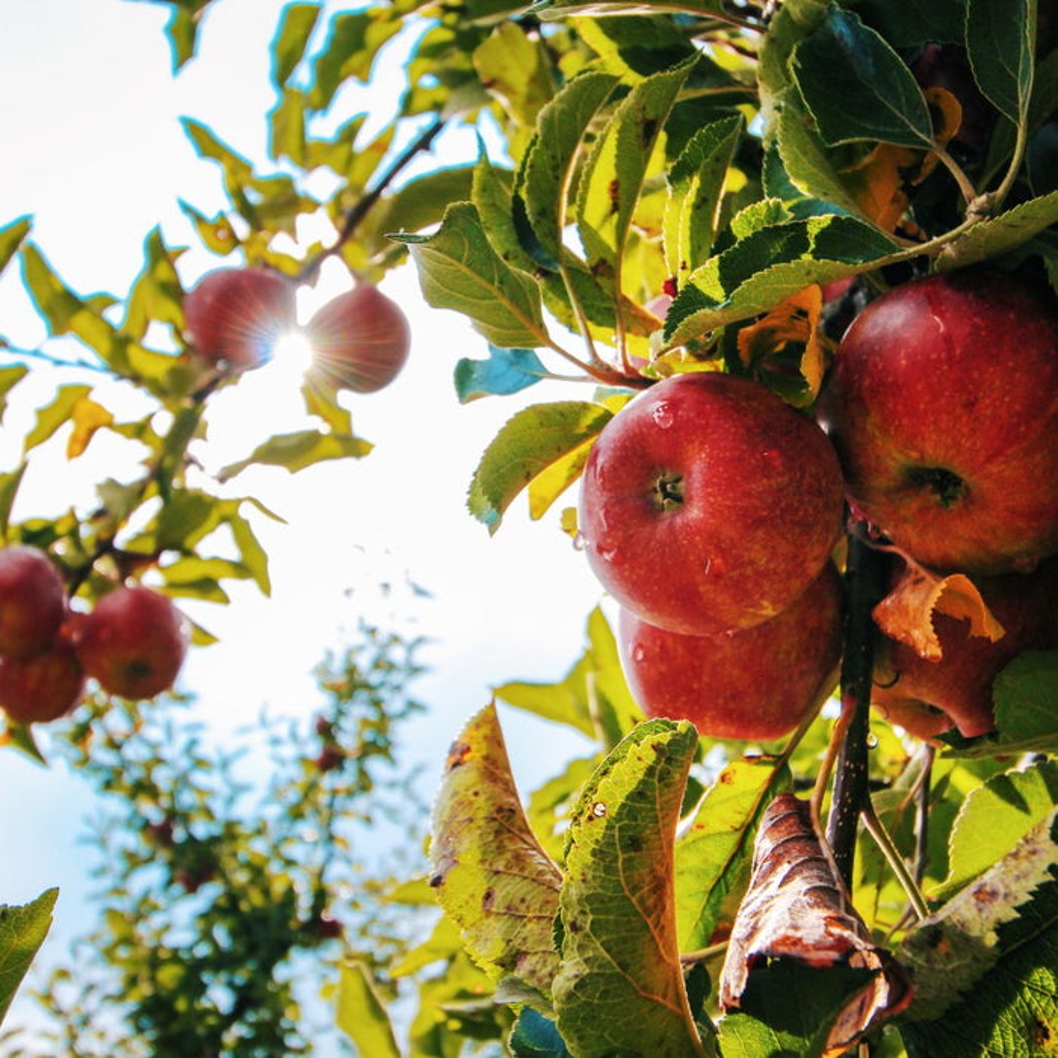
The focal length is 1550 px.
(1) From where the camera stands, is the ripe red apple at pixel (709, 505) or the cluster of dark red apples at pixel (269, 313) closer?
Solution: Should be the ripe red apple.
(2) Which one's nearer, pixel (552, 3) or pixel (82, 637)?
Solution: Pixel (552, 3) is nearer the lens.
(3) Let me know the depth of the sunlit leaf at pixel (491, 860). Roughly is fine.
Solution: The camera is 42 centimetres from the sunlit leaf at pixel (491, 860).
